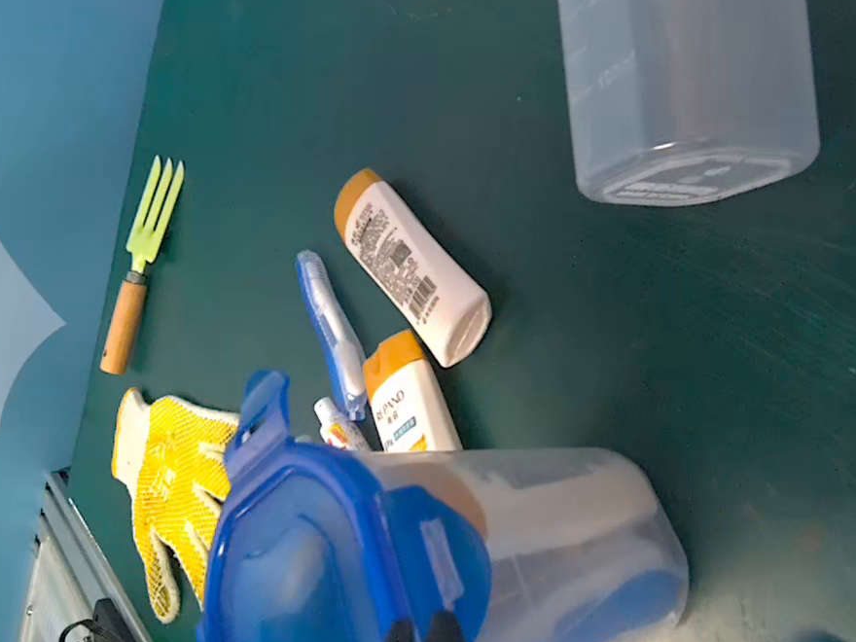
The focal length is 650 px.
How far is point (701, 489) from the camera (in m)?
0.235
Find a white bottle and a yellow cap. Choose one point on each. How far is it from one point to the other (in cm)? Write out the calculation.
White bottle: at (390, 242), depth: about 33.6 cm
Yellow cap: at (364, 177), depth: about 36.8 cm
Offset in the image plane: about 3.9 cm
Depth offset = 36.8 - 33.6 = 3.2 cm
Distance = sqrt(offset in the image plane^2 + depth offset^2) = sqrt(3.9^2 + 3.2^2) = 5.0 cm
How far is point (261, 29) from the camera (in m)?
0.517
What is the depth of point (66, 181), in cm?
68.4
